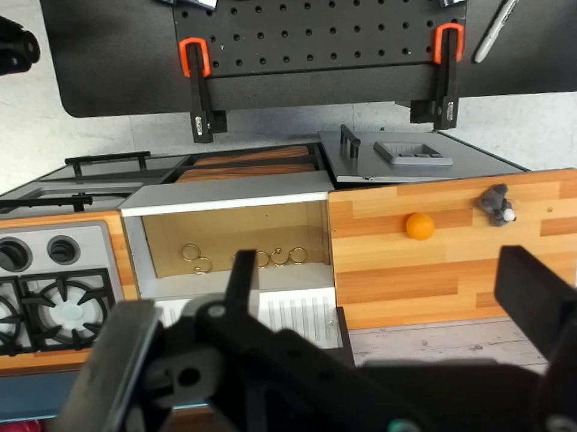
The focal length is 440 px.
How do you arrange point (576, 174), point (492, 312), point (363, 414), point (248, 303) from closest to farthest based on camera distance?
point (363, 414) → point (248, 303) → point (576, 174) → point (492, 312)

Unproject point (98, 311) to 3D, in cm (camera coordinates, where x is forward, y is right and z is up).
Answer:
(72.4, -30.4, -15.3)

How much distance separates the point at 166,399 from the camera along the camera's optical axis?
0.371 ft

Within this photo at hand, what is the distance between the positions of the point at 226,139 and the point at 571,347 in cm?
114.0

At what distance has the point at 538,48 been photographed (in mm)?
480

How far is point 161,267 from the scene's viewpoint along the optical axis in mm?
830

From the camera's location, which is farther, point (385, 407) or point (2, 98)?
point (2, 98)

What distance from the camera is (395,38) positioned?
1.531 feet

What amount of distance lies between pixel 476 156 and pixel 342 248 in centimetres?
32.8

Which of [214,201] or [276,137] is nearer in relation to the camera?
[214,201]

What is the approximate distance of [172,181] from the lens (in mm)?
919

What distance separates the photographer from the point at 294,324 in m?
0.734

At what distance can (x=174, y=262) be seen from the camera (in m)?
0.825

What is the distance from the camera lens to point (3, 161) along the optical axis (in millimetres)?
1246

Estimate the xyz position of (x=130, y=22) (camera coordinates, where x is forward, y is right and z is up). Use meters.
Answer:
(0.476, -0.167, 0.206)

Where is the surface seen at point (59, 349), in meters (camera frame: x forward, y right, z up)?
(0.746, -0.377, -0.221)

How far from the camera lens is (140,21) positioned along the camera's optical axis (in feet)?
1.560

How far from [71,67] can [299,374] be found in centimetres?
51.0

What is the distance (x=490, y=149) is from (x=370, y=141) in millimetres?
385

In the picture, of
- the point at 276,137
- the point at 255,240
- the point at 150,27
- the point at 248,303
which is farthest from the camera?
the point at 276,137

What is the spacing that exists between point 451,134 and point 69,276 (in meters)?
0.942

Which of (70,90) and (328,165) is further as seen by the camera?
(328,165)

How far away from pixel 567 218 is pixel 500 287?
0.600 m
